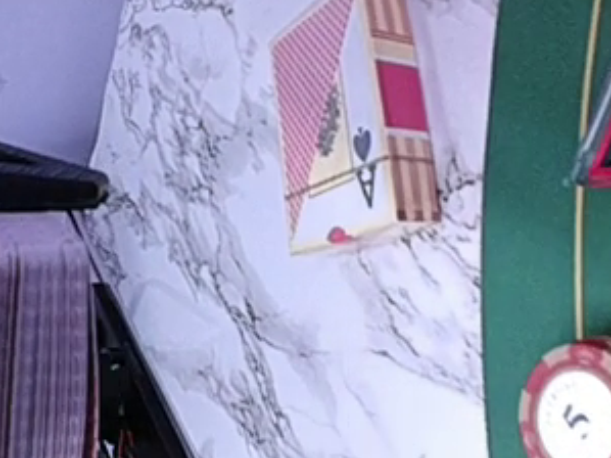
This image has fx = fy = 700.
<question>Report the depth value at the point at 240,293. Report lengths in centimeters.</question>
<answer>Approx. 34.9 cm.</answer>
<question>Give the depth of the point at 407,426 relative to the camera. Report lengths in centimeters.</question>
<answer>Approx. 24.4 cm.</answer>
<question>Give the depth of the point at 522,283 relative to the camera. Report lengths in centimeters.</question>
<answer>Approx. 20.2 cm.</answer>
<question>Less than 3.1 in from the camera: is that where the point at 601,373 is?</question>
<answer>No.</answer>
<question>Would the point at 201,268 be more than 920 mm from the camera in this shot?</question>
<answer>No.</answer>
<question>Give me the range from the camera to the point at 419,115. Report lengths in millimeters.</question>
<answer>Approx. 238 mm.</answer>
